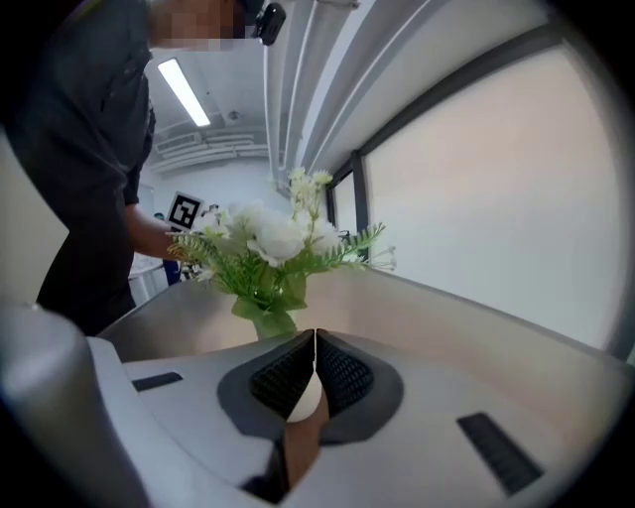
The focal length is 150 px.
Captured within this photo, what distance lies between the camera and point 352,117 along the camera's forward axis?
29.40 inches

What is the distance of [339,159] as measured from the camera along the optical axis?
4.559 ft

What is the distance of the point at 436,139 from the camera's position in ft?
1.782

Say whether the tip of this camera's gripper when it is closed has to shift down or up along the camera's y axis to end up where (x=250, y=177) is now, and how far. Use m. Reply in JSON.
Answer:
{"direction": "up", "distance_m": 1.626}

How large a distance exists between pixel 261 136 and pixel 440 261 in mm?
3289

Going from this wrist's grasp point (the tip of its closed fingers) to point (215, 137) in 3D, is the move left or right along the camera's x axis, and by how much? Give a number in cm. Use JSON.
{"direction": "left", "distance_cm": 185.8}

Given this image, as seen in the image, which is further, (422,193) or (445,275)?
(422,193)

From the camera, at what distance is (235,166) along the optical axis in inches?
101.44

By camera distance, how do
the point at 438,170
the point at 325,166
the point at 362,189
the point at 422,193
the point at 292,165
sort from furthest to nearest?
the point at 292,165
the point at 325,166
the point at 362,189
the point at 422,193
the point at 438,170

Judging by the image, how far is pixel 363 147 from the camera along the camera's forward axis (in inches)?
43.67

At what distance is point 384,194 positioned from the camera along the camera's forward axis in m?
1.049

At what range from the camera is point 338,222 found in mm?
1979

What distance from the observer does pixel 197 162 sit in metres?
2.186

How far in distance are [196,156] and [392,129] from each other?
3119mm

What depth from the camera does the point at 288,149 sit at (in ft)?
4.685

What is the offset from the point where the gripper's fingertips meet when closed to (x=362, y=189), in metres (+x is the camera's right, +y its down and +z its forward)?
(0.422, -0.655, 1.164)

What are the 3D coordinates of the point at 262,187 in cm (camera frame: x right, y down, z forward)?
(-109.1, -136.7, 276.6)

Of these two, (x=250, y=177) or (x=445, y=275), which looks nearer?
(x=445, y=275)

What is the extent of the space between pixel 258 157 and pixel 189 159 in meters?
1.370

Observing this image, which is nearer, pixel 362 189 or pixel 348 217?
pixel 362 189

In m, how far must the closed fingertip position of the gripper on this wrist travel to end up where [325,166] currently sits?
1.802

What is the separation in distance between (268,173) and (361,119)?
8.176ft

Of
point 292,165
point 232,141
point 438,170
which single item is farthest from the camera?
point 232,141

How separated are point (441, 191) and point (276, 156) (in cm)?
172.6

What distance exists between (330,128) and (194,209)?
134.5cm

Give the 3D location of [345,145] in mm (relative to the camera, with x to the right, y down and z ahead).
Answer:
(247, -943, 1111)

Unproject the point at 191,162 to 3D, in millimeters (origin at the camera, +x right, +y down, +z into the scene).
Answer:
(-2409, -1796, 2122)
